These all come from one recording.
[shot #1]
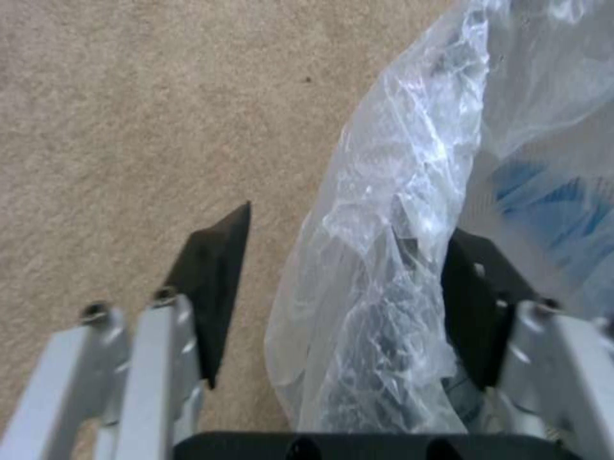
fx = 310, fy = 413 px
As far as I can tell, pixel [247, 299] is 294mm from the camera.
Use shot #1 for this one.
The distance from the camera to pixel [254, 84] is 342mm.
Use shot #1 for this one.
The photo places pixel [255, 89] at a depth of 341mm.
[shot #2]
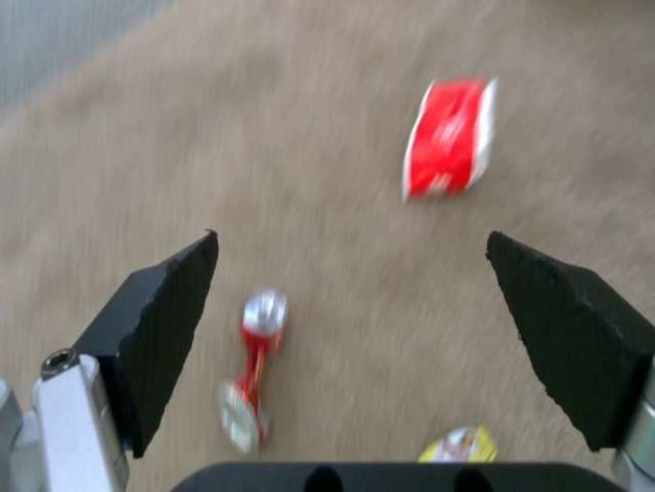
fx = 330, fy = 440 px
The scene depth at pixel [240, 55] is 581mm.
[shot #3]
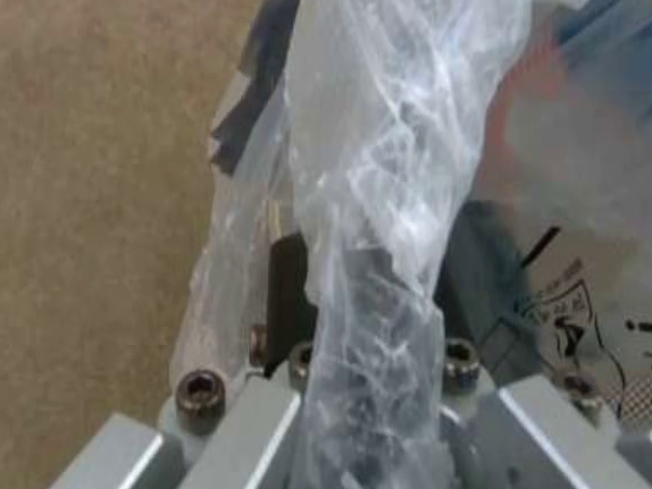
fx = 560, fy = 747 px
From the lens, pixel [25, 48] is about 398mm away.
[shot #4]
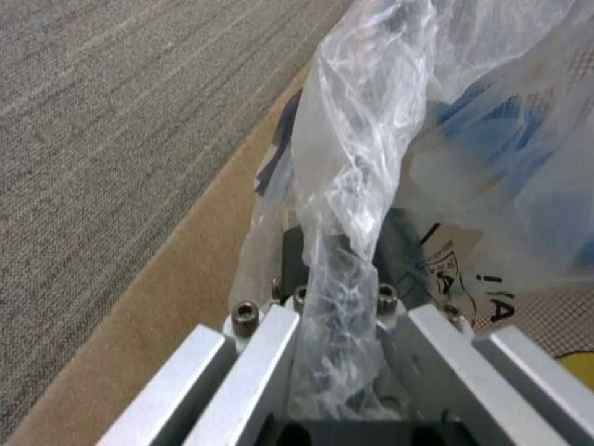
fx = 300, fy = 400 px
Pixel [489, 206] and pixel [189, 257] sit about 420mm from each other.
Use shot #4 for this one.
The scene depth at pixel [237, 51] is 695mm.
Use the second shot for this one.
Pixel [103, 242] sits 425mm from the camera.
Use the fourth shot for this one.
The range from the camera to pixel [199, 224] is 515mm.
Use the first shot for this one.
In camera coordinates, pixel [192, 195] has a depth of 307mm.
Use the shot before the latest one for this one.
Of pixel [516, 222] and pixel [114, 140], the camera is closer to pixel [516, 222].
